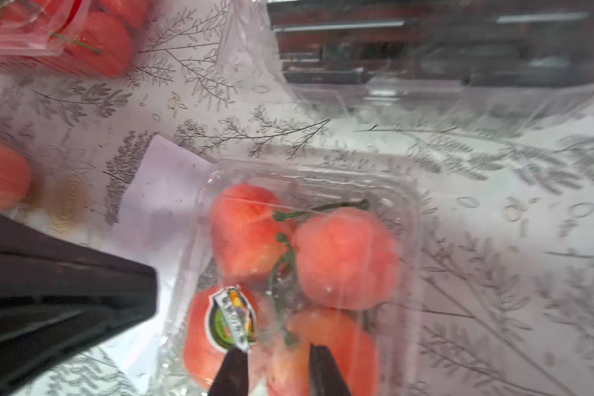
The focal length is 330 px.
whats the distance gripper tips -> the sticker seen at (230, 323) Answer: 34 mm.
